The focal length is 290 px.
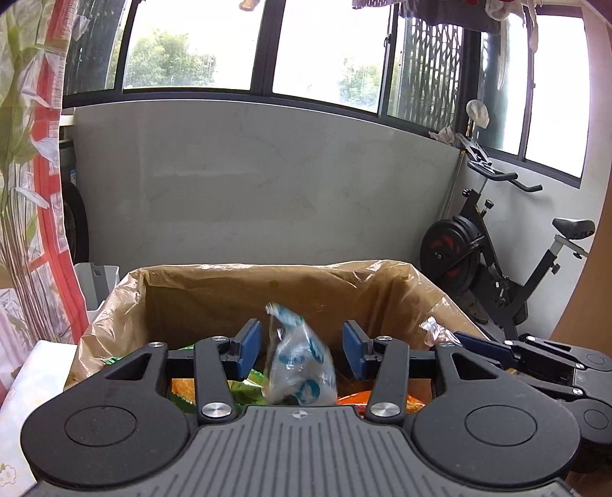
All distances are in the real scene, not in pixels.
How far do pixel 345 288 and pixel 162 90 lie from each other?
1348 millimetres

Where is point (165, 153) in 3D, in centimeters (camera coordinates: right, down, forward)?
(-61.5, -47.6, 112.9)

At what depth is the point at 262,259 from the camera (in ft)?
5.07

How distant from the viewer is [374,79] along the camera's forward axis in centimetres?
143.4

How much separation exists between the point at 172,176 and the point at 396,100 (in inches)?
55.38

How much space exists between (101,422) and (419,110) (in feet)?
6.96

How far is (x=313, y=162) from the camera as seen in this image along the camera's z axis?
1399 millimetres

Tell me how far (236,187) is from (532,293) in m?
1.55

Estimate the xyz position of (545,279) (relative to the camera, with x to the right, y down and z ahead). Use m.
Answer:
(1.286, 0.111, 1.091)

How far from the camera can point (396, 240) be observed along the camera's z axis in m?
1.81

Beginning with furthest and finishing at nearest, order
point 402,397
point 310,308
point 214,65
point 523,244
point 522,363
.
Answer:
point 523,244 → point 214,65 → point 310,308 → point 522,363 → point 402,397

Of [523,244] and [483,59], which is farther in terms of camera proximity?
[483,59]

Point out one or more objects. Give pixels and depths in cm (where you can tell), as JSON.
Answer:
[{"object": "green pack", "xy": [249, 386]}, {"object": "white pouch", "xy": [300, 372], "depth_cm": 11.6}, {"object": "thin brownish plastic bag", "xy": [111, 317], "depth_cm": 17.6}, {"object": "orange pack", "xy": [183, 388]}]

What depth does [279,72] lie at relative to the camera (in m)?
1.27

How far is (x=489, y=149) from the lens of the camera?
5.203 ft

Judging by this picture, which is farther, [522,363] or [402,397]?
[522,363]

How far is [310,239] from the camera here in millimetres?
1594

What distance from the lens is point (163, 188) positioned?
1193mm
